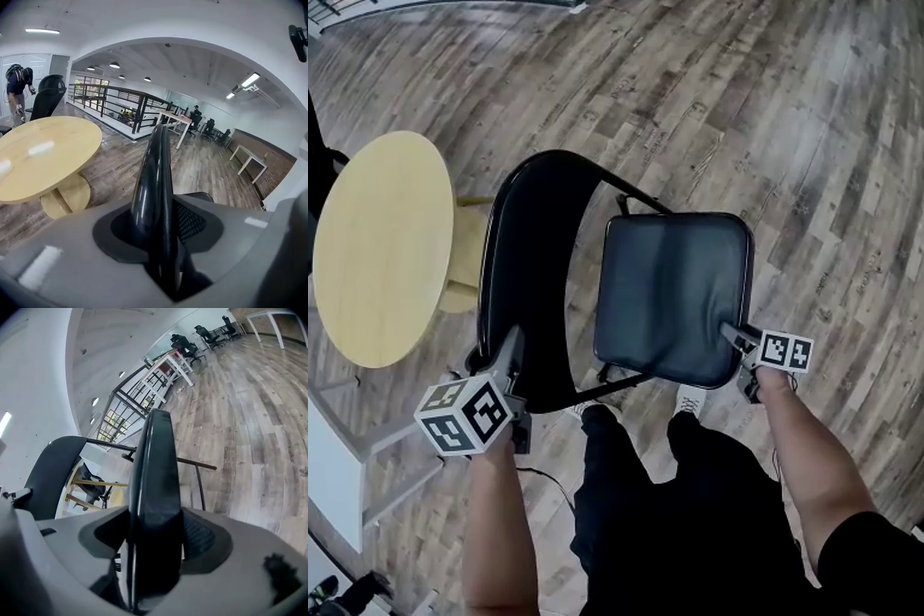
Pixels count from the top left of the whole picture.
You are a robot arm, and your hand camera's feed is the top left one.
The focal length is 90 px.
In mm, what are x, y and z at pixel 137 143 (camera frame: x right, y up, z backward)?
(-363, 222, -1885)

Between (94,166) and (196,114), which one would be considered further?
(196,114)

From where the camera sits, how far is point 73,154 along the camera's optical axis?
0.24 meters

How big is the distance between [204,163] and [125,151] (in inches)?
72.45

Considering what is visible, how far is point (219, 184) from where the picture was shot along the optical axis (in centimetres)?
154.2

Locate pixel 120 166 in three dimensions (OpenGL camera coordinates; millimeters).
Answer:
(-466, -173, -1220)

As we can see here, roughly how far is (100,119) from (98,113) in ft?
1.55

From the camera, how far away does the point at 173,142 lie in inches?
100.29

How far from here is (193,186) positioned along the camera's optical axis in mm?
1306

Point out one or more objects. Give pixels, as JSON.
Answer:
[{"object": "person", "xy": [19, 84]}]

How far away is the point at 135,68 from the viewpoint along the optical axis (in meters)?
4.33

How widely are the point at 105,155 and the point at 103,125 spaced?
1.27 meters

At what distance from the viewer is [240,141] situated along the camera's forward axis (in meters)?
3.73

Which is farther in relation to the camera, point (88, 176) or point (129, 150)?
point (129, 150)

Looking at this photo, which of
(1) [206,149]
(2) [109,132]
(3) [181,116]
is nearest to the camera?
(2) [109,132]

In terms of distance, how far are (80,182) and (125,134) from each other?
152.3 centimetres

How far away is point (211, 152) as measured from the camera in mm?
3091

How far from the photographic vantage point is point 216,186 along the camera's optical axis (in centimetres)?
146.5
